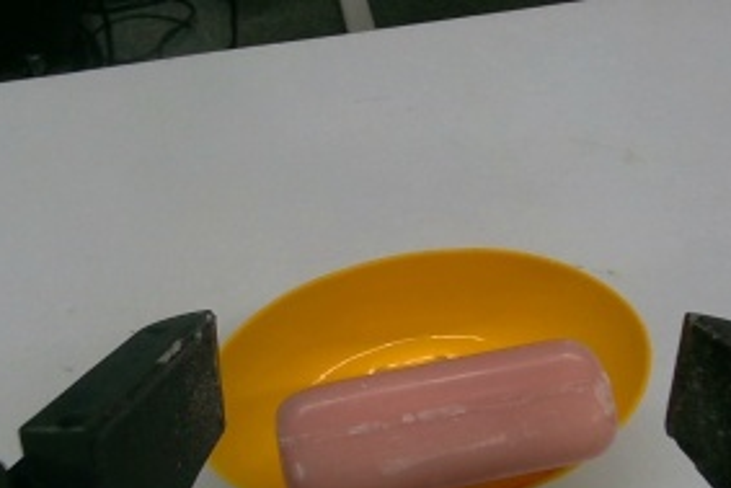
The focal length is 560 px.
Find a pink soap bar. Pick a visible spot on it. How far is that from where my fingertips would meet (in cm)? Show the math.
Where the fingertips would meet: pixel (440, 347), depth ≈ 11.4 cm
Pink soap bar: pixel (448, 424), depth ≈ 12.3 cm
Ahead = object depth − fingertip depth = 12.3 − 11.4 = 0.9 cm
Right of the fingertips ≈ 0.3 cm
Down from the fingertips ≈ 1.8 cm
Total distance = √(ahead² + right² + down²) = √(0.9² + 0.3² + 1.8²) = 2.0 cm
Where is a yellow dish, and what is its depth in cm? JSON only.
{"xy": [414, 308], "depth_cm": 18.1}
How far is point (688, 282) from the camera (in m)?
0.233
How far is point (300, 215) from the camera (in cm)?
25.0
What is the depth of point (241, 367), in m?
0.163
